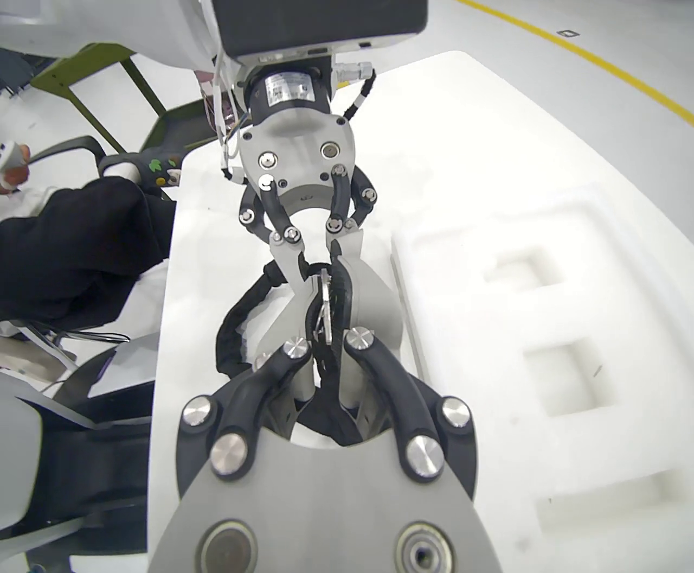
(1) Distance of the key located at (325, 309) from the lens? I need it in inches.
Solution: I'd say 4.4 inches.
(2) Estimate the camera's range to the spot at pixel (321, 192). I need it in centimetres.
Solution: About 16.4 centimetres from the camera.
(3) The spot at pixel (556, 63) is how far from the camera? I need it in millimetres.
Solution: The spot at pixel (556, 63) sits about 1337 millimetres away.
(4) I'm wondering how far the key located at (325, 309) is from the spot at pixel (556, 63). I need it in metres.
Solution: Looks like 2.181 metres.
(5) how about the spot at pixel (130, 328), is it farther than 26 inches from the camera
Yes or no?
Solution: yes
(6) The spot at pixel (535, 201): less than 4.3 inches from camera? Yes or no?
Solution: no
